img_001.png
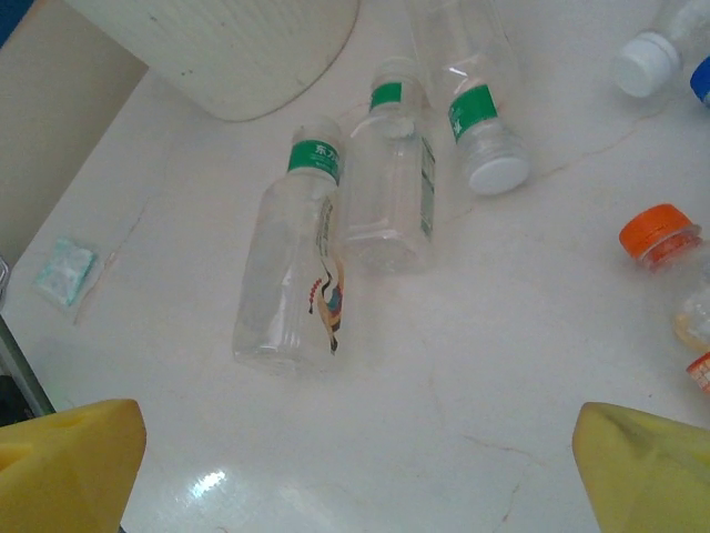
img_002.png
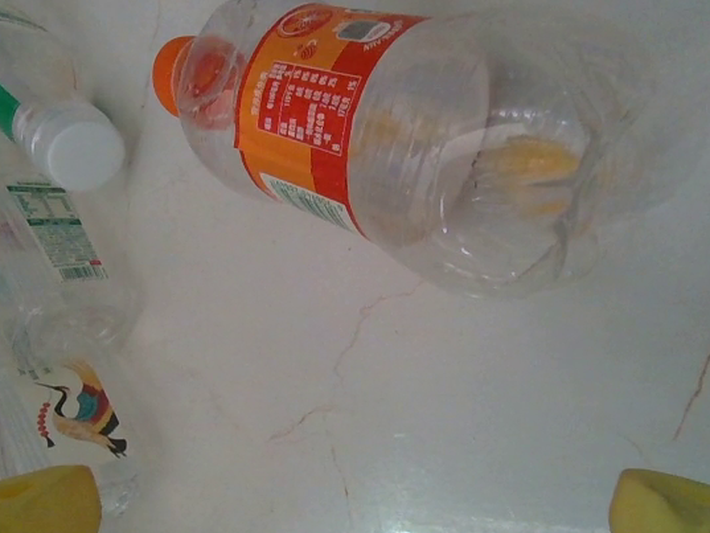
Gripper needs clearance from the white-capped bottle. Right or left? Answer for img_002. right
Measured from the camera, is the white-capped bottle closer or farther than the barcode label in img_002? farther
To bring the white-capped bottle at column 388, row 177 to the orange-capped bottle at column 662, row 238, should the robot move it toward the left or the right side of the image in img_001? right
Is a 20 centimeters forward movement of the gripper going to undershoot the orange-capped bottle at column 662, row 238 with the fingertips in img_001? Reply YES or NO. NO
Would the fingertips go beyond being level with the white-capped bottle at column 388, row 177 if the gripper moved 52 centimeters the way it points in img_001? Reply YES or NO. YES
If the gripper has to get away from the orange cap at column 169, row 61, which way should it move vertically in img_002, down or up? down
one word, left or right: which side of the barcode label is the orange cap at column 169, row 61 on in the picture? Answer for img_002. left
